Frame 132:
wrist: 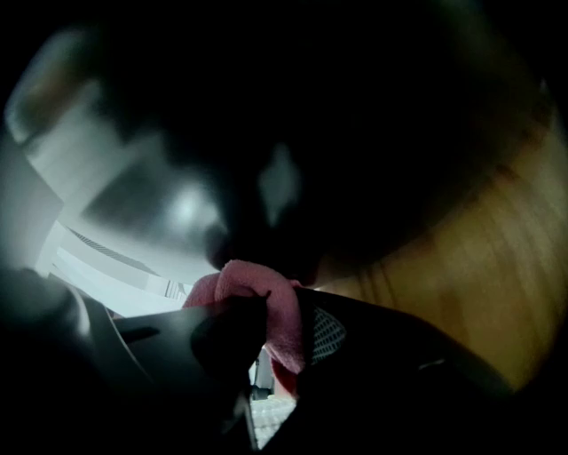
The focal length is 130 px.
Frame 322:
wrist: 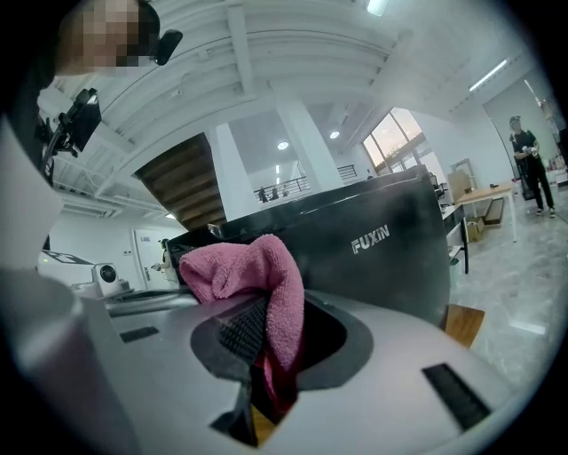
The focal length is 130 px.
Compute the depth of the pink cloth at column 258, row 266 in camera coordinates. approx. 9.4 cm
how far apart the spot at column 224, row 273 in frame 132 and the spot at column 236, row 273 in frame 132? approx. 1.0 cm
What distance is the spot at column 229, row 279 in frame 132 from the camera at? approx. 9.2 cm
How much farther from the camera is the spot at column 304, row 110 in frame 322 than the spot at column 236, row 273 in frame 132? 101.8 cm
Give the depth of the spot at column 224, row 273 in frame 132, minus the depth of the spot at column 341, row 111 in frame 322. -410.3 cm
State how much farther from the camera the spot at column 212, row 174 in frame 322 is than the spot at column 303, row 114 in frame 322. approx. 85.5 cm
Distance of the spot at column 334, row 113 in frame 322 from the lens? approx. 440.5 cm
